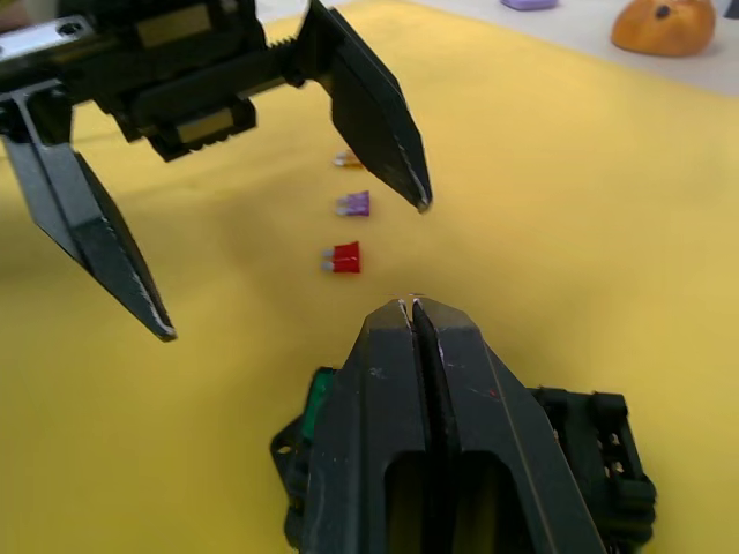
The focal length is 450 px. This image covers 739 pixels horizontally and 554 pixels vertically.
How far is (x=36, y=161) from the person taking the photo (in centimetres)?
10.9

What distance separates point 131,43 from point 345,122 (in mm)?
68

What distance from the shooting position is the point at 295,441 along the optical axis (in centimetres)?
12.2

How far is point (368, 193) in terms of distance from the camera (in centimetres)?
25.1

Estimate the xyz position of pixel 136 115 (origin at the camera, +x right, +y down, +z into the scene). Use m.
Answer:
(-0.071, -0.048, 0.136)

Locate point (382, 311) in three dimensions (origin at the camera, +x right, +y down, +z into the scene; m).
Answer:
(0.002, 0.007, 0.092)

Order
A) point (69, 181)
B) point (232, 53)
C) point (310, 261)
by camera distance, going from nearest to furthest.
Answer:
point (69, 181)
point (232, 53)
point (310, 261)

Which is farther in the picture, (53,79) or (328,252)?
(328,252)

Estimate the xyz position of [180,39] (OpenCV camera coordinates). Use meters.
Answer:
(-0.056, -0.068, 0.131)

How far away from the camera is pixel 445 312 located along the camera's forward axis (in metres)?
0.09

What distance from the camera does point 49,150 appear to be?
0.356ft

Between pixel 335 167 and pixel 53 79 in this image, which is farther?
pixel 335 167

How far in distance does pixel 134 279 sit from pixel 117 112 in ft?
0.21

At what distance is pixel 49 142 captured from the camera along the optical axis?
4.53 inches

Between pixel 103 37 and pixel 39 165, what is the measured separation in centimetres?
4.0

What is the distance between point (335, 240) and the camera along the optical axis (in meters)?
0.23

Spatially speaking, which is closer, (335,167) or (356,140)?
(356,140)

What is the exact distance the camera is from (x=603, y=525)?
4.63 inches

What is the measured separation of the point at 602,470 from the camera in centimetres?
12.4

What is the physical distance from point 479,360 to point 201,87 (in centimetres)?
12.2

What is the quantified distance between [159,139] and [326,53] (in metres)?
0.06

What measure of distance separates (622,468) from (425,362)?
0.291ft

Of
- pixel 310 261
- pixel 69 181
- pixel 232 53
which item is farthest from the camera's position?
pixel 310 261
